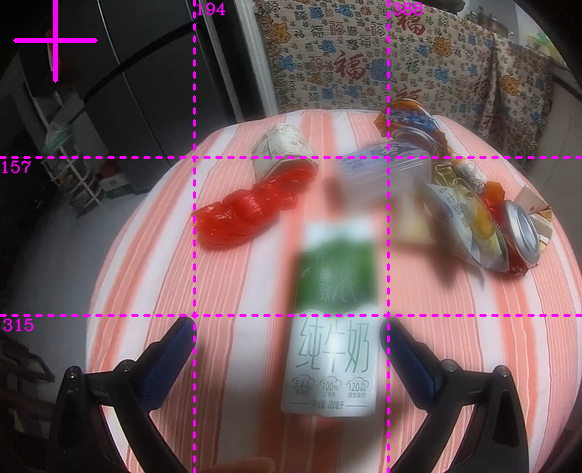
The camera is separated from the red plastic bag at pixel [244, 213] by 7.5 inches.
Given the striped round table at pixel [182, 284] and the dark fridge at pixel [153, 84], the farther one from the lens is the dark fridge.
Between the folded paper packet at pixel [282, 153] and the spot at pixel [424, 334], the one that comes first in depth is the spot at pixel [424, 334].
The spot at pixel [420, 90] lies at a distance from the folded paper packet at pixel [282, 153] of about 33.5 inches.
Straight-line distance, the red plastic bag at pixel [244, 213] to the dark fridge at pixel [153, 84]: 37.7 inches.
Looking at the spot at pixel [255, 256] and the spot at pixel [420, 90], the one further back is the spot at pixel [420, 90].
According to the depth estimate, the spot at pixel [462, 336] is 4.8 inches from the camera.
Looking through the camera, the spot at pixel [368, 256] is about 5.3 inches away.
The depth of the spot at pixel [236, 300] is 6.8 inches.
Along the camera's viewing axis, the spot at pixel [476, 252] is 5.0 inches out.
